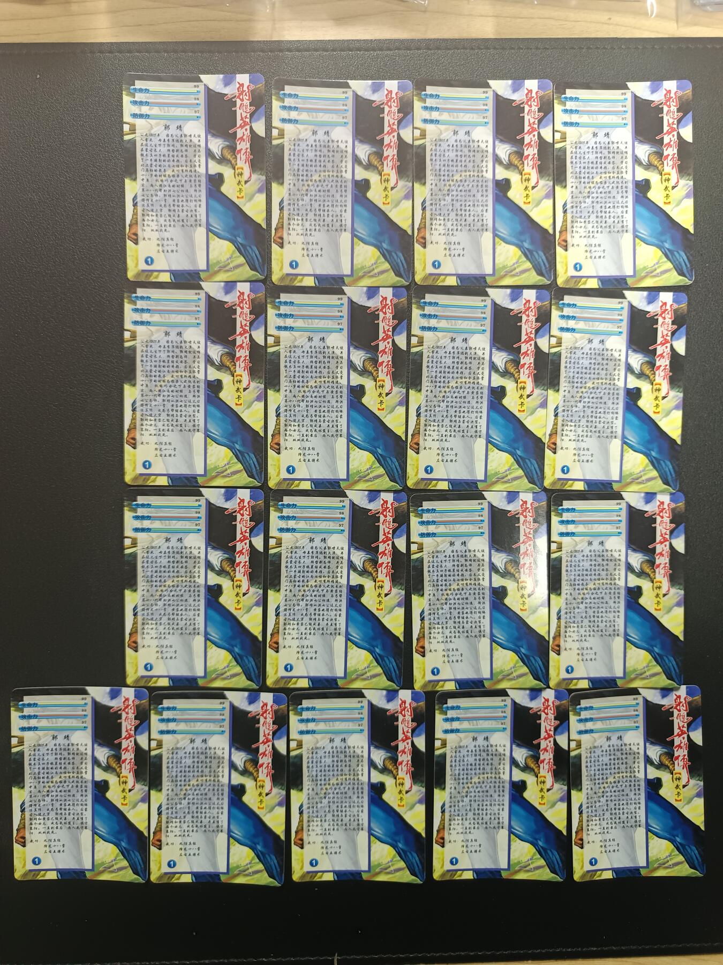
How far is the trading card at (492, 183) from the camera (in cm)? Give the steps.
Endpoints: (487, 81), (487, 285)
Actual span: about 8.8 cm
Span in pixels = 285 - 81 = 204 px
Focal length: about 670 px
Distance = focal length * actual span / span in pixels = 670 * 8.8 / 204 = 28.9 cm
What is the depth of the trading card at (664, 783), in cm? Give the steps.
Endpoints: (637, 689), (637, 877)
Actual span: about 8.4 cm
Span in pixels = 877 - 689 = 188 px
Distance = focal length * actual span / span in pixels = 670 * 8.4 / 188 = 29.9 cm
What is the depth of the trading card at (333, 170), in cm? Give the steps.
Endpoints: (342, 80), (342, 286)
Actual span: about 8.8 cm
Span in pixels = 286 - 80 = 206 px
Distance = focal length * actual span / span in pixels = 670 * 8.8 / 206 = 28.6 cm
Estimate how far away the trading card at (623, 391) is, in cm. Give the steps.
Endpoints: (616, 291), (616, 490)
Actual span: about 8.7 cm
Span in pixels = 490 - 291 = 199 px
Distance = focal length * actual span / span in pixels = 670 * 8.7 / 199 = 29.3 cm
